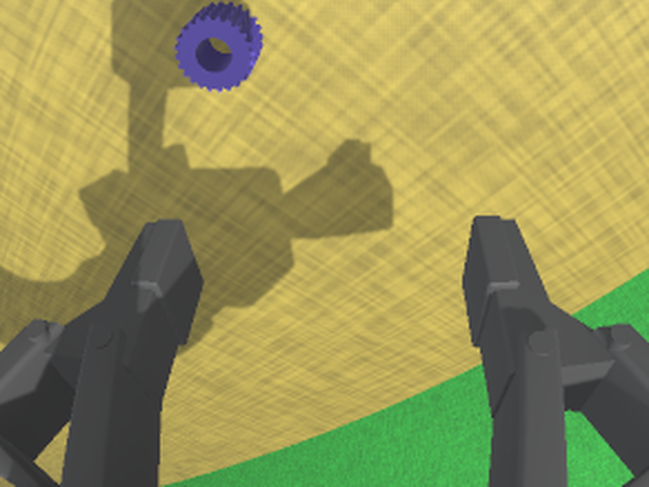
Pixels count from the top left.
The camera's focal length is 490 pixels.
Can you tell me whether pixel 598,10 or pixel 427,454 is closer to the camera? Format: JSON
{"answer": "pixel 598,10"}

Compare pixel 76,158 with pixel 476,121: which one is closer to the camera? Format: JSON
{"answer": "pixel 476,121"}

So how far is the gear at pixel 212,58 from pixel 476,121? Answer in cm. Round it. Format: JSON
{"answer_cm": 10}

Camera distance of the gear at pixel 212,58? Answer in cm. Round it. Format: JSON
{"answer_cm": 16}

please estimate depth for pixel 32,390
Answer in cm. Round it. Format: JSON
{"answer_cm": 8}

How far into the scene is pixel 545,156, counting from the camera? Answer in cm. Round it. Format: JSON
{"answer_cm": 18}

